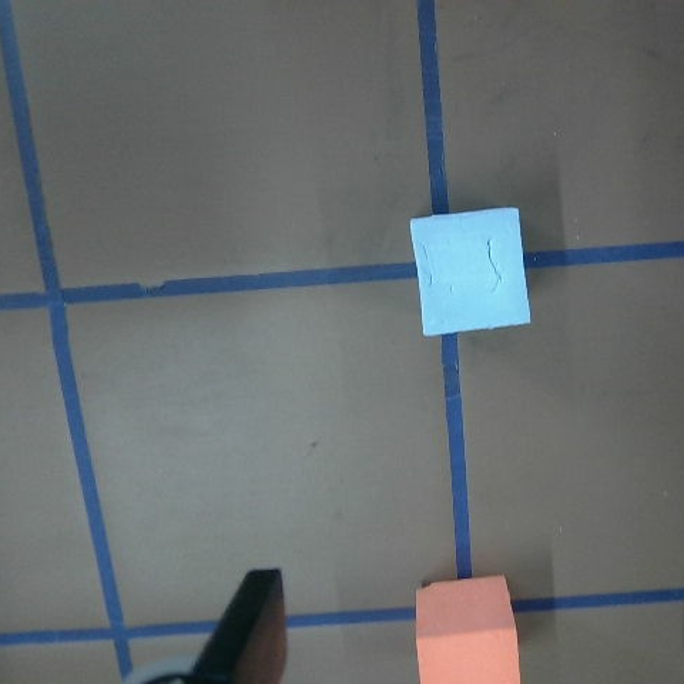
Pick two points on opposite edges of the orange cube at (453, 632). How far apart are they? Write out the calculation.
Actual span ~ 6.0 cm
Endpoints: (416, 635), (514, 629)
Span in pixels = sqrt((514 - 416)**2 + (635 - 629)**2) = 98 px
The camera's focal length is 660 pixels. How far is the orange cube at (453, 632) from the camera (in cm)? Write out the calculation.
Depth = focal length * actual span / span in pixels = 660 * 6.0 / 98 = 40.4 cm
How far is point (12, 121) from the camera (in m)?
0.368
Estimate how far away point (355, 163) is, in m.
0.372
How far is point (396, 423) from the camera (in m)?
0.405
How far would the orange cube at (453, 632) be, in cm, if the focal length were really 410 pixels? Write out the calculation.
Depth = focal length * actual span / span in pixels = 410 * 6.0 / 98 = 25.1 cm
